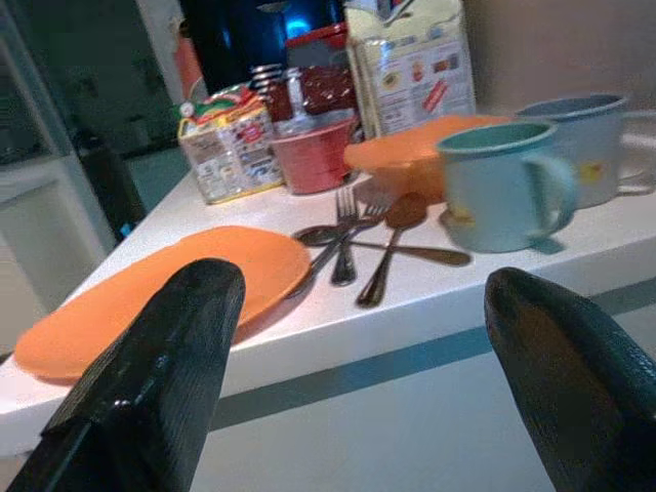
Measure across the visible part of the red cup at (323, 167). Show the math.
Real size ≈ 8.0 cm
Edges: (313, 131), (329, 188)
Size in pixels = √((329 - 313)² + (188 - 131)²) = 59 px
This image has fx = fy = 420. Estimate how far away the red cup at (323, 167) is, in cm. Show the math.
Distance = focal length × real size / size in pixels = 420 × 8.0 / 59 = 56.9 cm
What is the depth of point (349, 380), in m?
0.317
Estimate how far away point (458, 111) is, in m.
0.590
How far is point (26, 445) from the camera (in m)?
0.286
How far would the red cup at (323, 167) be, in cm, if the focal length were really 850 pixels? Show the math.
Distance = focal length × real size / size in pixels = 850 × 8.0 / 59 = 115.3 cm
